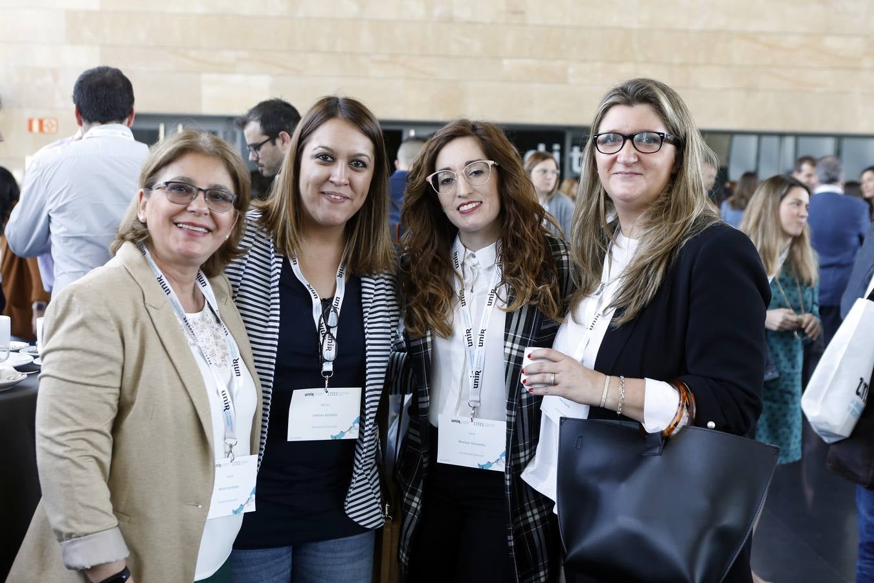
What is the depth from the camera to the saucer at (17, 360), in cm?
274.8
